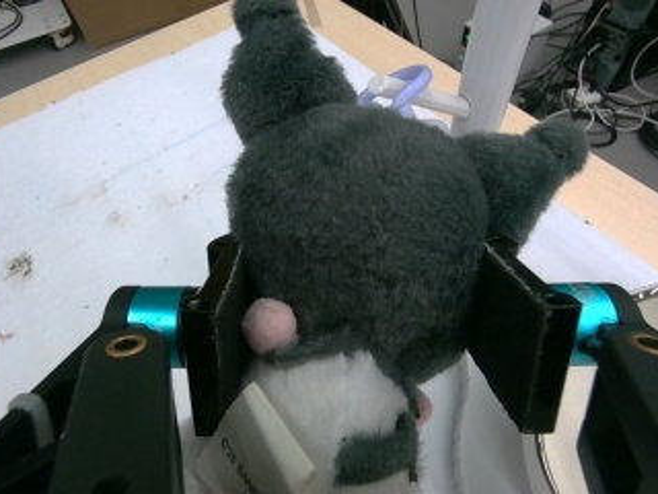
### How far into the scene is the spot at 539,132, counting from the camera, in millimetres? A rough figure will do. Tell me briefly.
92 mm, roughly.

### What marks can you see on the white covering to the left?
It has some dark and brownish smudges and stains.

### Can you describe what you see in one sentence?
My gripper's two black jaws are around a dark grey and white plush toy, above a table with a white covering.

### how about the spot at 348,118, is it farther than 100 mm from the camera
No.

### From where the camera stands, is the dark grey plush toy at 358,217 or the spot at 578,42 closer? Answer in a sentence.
The dark grey plush toy at 358,217 is nearer the lens.

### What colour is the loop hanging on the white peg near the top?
It is light purple.

